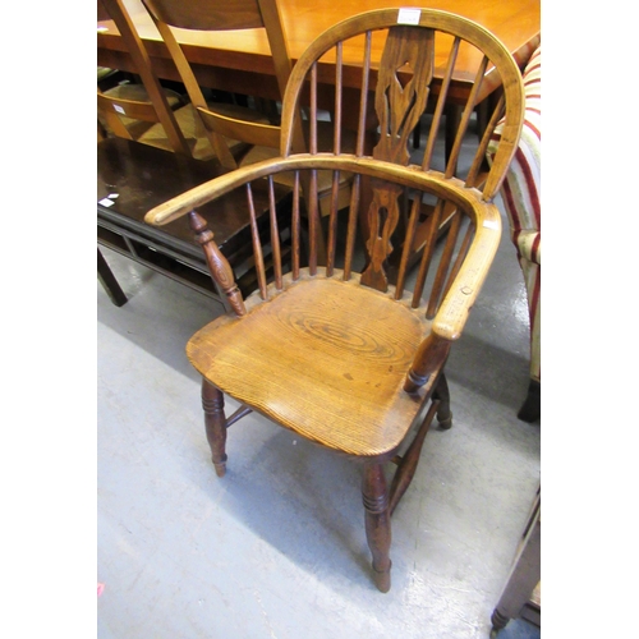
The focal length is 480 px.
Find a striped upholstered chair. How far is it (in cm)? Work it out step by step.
Position in the image: (529, 219)
Endpoints: (532, 421), (539, 45)
Size in pixels = sqrt((539 - 532)^2 + (421 - 45)^2) = 376 px
Actual size: about 69.9 cm
Distance from the camera = focal length * actual size / size in pixels = 480 * 69.9 / 376 = 89.2 cm
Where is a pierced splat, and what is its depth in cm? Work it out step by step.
Position in the image: (395, 134)
Endpoints: (372, 285), (410, 30)
Size in pixels = sqrt((410 - 372)^2 + (285 - 30)^2) = 258 px
Actual size: about 46.1 cm
Distance from the camera = focal length * actual size / size in pixels = 480 * 46.1 / 258 = 85.8 cm
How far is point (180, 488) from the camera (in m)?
1.139
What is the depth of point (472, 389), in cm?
125.7
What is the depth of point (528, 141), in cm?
84.6
